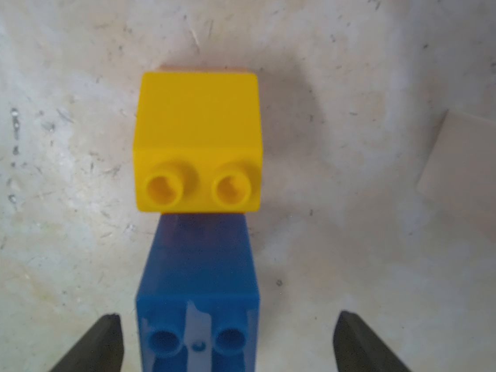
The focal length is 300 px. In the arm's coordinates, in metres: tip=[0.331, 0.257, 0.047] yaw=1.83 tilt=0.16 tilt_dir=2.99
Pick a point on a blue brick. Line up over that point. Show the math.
Blue brick: pixel (197, 292)
Going straight down, the gripper lands at: (233, 317)
Gap right in the image ≈ -0.010 m
Gap up in the image ≈ 0.023 m
Image right, in the arm's axes = (cos(yaw), sin(yaw)) = (cos(1.83), sin(1.83)) = (-0.256, 0.967)
Image up, in the arm's axes = (-sin(yaw), cos(yaw)) = (-0.967, -0.256)
Move = gap right × image right + gap up × image up = -0.010 × (-0.256, 0.967) + 0.023 × (-0.967, -0.256) = (-0.020, -0.016) m
Goal = tip + move = (0.331, 0.257) + (-0.020, -0.016) = (0.311, 0.241) m
Length of the move = √((-0.020)² + (-0.016)²) = 0.026 m
Lined up before moving (within 0.02 m)? 0.026 ≥ 0.02, so no
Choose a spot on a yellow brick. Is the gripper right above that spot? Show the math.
Yellow brick: pixel (197, 133)
Going straight down, the gripper lands at: (233, 317)
Gap right in the image ≈ -0.009 m
Gap up in the image ≈ 0.059 m
Image right, in the arm's axes = (cos(yaw), sin(yaw)) = (cos(1.83), sin(1.83)) = (-0.256, 0.967)
Image up, in the arm's axes = (-sin(yaw), cos(yaw)) = (-0.967, -0.256)
Move = gap right × image right + gap up × image up = -0.009 × (-0.256, 0.967) + 0.059 × (-0.967, -0.256) = (-0.055, -0.024) m
Goal = tip + move = (0.331, 0.257) + (-0.055, -0.024) = (0.276, 0.233) m
Length of the move = √((-0.055)² + (-0.024)²) = 0.060 m
Lined up (within 0.02 m)? 0.060 ≥ 0.02, so no
